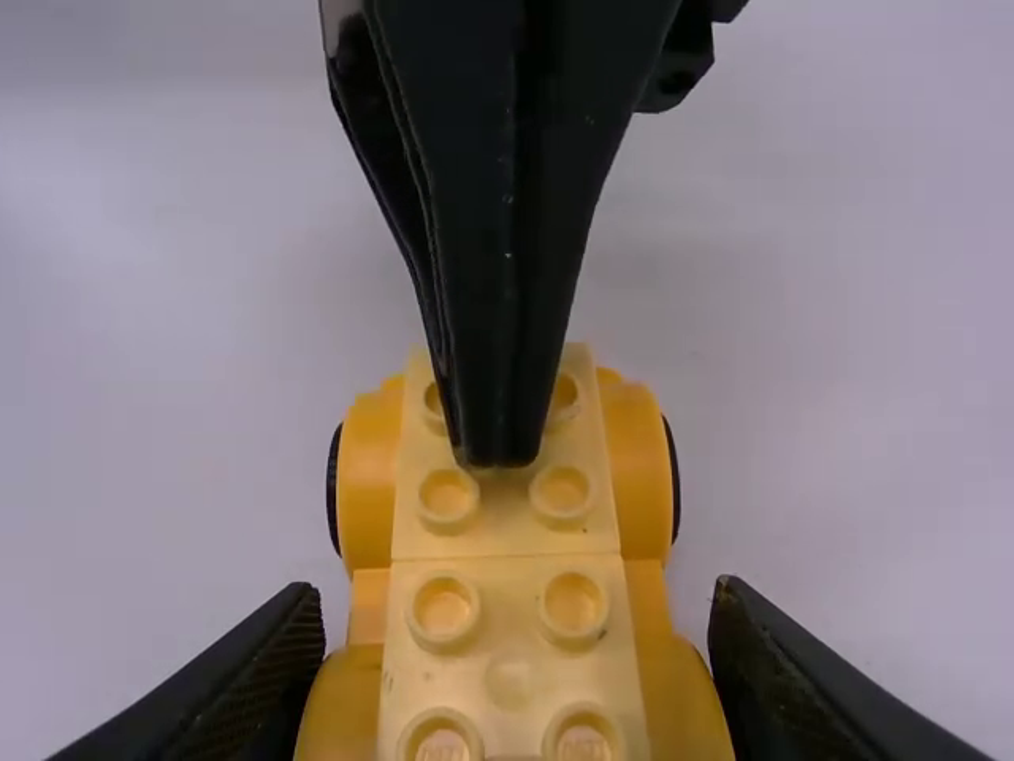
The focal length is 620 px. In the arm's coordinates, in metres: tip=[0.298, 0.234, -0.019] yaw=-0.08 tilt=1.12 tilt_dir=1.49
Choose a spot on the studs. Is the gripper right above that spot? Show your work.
Studs: pixel (446, 497)
Going straight down, the gripper lands at: (513, 615)
Offset right in the image ≈ -0.010 m
Offset up in the image ≈ 0.011 m
Image right, in the arm's axes = (cos(yaw), sin(yaw)) = (cos(-0.08), sin(-0.08)) = (0.997, -0.080)
Image up, in the arm's axes = (-sin(yaw), cos(yaw)) = (0.080, 0.997)
Move = offset right × image right + offset up × image up = -0.010 × (0.997, -0.080) + 0.011 × (0.080, 0.997) = (-0.009, 0.012) m
New position = tip + move = (0.298, 0.234) + (-0.009, 0.012) = (0.289, 0.246) m
Distance to move = √((-0.009)² + 0.012²) = 0.015 m
Lined up (within 0.02 m)? 0.015 < 0.02, so yes
